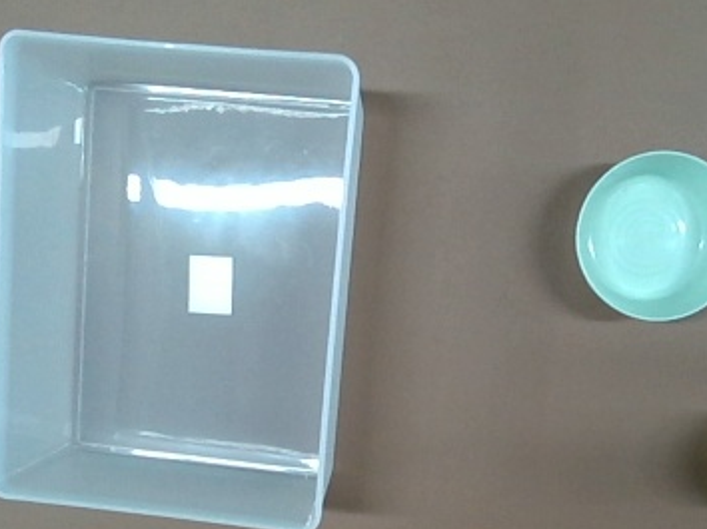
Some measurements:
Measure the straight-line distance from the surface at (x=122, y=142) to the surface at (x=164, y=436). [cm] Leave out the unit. 23.9
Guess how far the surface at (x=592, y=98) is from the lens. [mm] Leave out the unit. 593
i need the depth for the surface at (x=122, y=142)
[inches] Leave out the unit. 25.3
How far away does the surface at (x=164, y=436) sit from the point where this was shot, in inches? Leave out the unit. 25.2
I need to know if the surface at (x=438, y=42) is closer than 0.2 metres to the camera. no
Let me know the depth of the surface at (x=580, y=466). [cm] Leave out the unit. 59.4
